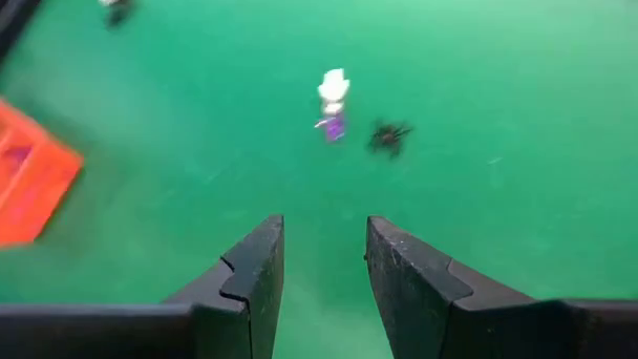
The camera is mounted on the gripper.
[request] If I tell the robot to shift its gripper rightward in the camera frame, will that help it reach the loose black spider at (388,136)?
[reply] yes
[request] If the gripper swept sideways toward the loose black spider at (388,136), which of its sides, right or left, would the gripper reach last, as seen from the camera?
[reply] right
